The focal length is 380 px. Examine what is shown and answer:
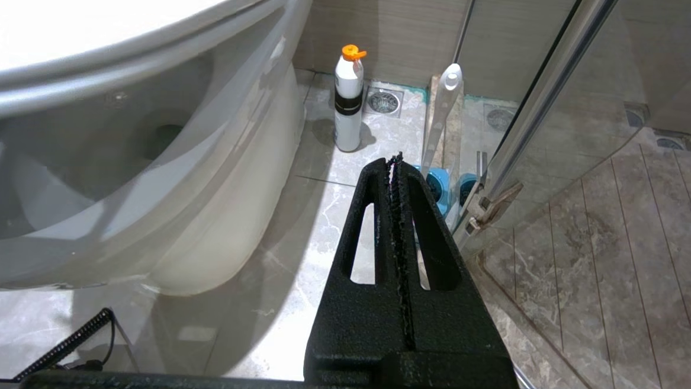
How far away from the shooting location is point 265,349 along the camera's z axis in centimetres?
67.7

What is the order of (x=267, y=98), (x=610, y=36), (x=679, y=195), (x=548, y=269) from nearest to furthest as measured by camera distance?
(x=610, y=36) → (x=267, y=98) → (x=548, y=269) → (x=679, y=195)

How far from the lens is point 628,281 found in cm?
73.7

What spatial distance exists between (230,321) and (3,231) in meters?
0.368

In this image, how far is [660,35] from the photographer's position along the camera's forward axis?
31.3 cm

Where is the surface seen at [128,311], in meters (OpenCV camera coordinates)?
(-0.407, 0.217, 0.710)

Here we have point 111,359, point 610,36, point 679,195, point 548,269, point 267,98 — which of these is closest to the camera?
point 610,36

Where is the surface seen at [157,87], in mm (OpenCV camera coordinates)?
(-312, -176, 629)

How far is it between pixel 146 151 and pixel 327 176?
37.1cm

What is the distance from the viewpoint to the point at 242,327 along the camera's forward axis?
695 millimetres

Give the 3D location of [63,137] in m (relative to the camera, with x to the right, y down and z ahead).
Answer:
(-0.422, -0.086, 0.568)

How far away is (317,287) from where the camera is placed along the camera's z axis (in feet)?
2.418

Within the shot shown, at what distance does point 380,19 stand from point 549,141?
65.2 centimetres

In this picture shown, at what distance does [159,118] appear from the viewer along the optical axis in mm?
662

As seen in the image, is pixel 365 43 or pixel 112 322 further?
pixel 365 43

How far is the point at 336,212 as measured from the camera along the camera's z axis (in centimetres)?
82.5

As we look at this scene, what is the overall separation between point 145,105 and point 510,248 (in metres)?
0.730

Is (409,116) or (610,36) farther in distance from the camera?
(409,116)

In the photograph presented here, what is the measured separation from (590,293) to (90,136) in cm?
91.9

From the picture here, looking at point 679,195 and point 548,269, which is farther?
point 679,195

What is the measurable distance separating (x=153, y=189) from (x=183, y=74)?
0.297 m

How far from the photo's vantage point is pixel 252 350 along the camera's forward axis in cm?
67.5

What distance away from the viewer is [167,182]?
0.391m
